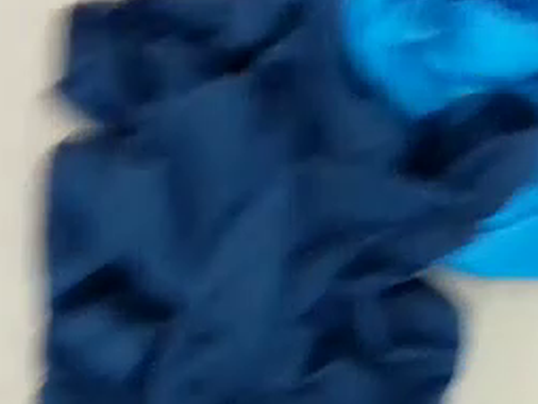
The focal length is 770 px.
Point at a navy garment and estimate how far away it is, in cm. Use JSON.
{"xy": [251, 343], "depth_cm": 36.0}
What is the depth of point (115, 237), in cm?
33.0
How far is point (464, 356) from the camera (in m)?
0.431
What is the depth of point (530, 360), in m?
0.433
